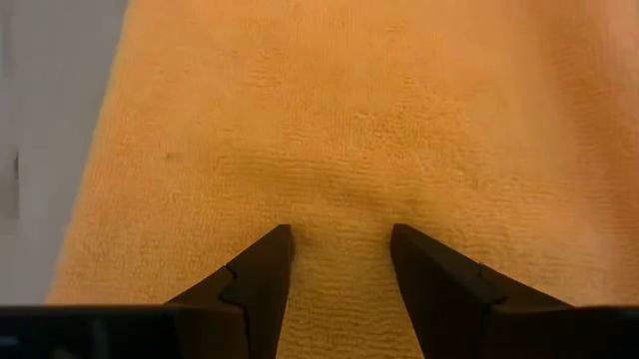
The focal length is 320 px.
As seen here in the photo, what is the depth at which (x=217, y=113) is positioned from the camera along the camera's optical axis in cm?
12.0

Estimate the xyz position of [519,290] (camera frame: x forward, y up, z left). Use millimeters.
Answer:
(63, -22, -40)

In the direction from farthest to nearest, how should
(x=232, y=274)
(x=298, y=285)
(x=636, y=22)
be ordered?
(x=636, y=22)
(x=298, y=285)
(x=232, y=274)

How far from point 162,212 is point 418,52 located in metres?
0.113

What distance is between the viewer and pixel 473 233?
0.358 ft

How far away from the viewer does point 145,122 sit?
0.393ft

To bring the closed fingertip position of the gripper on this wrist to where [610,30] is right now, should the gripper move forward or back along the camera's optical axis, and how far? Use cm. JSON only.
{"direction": "forward", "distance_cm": 1.9}

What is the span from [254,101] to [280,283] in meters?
0.070

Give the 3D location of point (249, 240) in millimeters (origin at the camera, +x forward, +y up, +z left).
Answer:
(109, -20, 23)

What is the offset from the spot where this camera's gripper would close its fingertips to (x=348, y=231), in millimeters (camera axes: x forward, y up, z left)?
(0, 2, 0)

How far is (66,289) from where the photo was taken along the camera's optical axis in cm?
10.5

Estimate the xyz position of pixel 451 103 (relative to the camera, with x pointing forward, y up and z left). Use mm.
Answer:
(121, 29, -51)

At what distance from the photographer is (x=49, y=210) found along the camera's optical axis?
0.112 m

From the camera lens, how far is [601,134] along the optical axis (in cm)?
11.7

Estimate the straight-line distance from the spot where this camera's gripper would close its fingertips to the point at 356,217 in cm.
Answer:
0.7

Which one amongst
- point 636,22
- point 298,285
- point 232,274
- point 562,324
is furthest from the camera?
point 636,22

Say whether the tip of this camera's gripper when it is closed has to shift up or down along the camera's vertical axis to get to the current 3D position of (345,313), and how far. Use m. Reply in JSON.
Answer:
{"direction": "down", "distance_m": 0.024}

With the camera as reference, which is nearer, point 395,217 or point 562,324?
point 562,324

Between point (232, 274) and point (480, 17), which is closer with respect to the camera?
point (232, 274)

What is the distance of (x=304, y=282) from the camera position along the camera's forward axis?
105 millimetres

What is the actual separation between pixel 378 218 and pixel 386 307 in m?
0.029

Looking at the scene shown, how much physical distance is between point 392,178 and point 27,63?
0.487 ft

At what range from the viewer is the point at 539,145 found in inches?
4.60

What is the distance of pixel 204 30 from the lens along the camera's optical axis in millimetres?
129

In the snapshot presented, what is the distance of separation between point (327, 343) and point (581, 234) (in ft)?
0.304

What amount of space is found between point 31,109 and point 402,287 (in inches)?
5.87
